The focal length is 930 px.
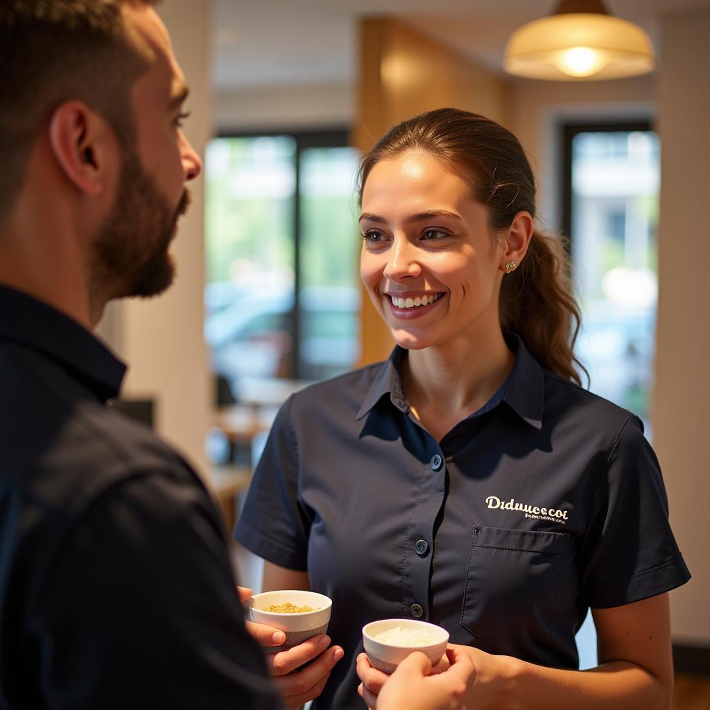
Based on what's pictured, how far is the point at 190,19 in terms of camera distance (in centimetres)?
409

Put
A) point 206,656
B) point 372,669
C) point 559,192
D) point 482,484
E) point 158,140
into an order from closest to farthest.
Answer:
point 206,656 → point 158,140 → point 372,669 → point 482,484 → point 559,192

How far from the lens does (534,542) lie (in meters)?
1.42

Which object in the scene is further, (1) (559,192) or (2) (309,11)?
(1) (559,192)

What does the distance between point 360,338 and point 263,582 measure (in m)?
3.33

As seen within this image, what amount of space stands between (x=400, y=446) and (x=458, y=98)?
4.66m

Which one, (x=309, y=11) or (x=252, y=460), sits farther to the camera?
(x=252, y=460)

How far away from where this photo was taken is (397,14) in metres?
4.92

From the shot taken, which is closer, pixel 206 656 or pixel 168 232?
pixel 206 656

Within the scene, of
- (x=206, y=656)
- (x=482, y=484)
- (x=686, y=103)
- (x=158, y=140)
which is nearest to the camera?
(x=206, y=656)

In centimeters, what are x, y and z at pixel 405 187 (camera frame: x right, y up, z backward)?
(8, 28, -154)

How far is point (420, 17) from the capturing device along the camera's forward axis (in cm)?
497

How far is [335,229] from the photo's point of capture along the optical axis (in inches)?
335

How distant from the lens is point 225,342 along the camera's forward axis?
8.93 m

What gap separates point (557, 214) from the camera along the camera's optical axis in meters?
6.86

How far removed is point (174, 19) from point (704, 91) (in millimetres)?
2430

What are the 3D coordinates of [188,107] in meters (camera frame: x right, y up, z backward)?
(-0.70, 1.05, -3.95)

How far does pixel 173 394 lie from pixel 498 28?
278 centimetres

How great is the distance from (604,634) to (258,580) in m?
3.80

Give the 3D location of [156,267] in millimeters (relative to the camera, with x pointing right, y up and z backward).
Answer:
(-193, 85, -906)

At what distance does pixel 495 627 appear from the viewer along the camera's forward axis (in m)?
1.39

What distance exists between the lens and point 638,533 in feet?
4.70

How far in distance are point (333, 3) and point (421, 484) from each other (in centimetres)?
385
